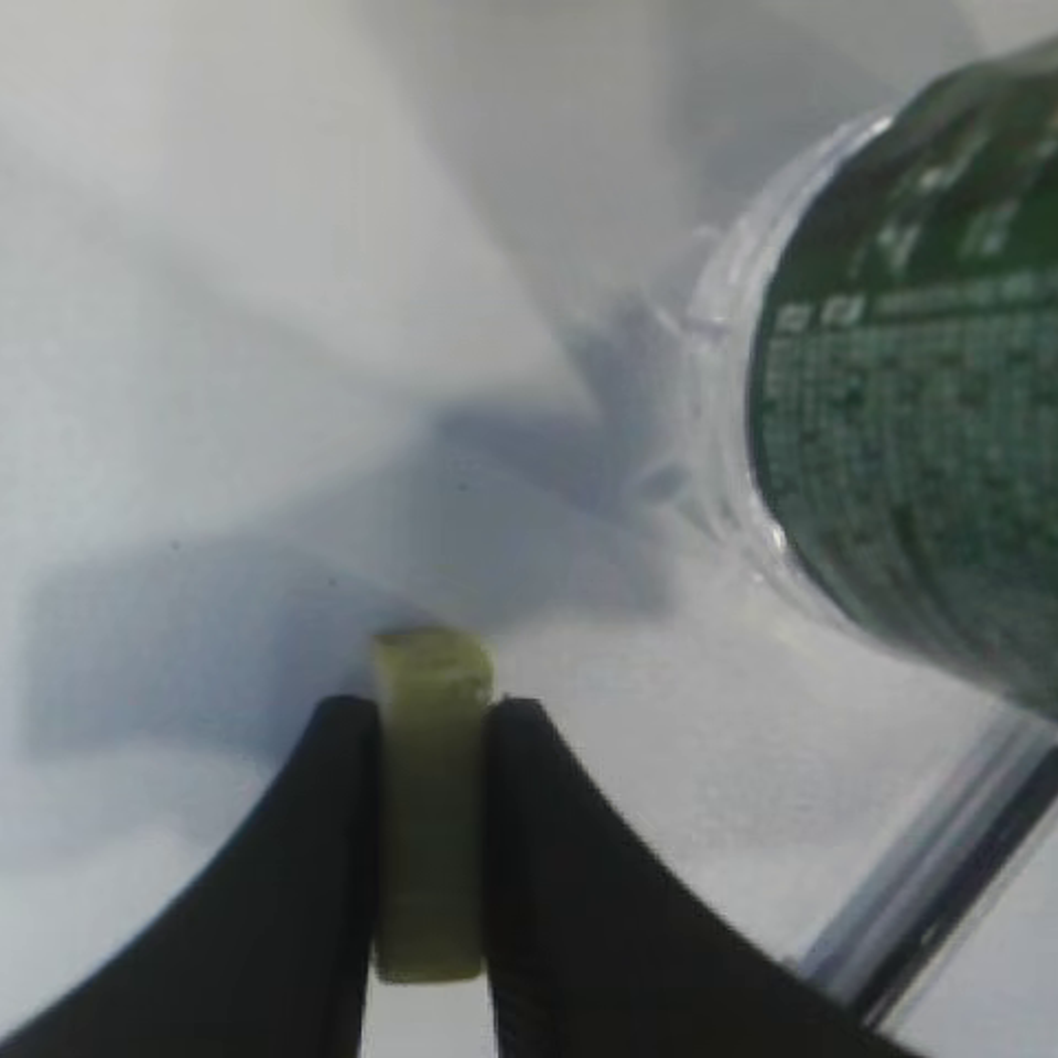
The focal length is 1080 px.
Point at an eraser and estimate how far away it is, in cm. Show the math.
Position in the image: (433, 827)
Edges: (433, 627), (433, 984)
Span in pixels = 984 - 627 = 357 px
Real span ~ 3.7 cm
Distance from the camera = focal length * real span / span in pixels = 1080 * 3.7 / 357 = 11.2 cm
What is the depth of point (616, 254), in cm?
12.8
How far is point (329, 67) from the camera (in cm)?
12.2
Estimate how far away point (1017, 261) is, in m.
0.066
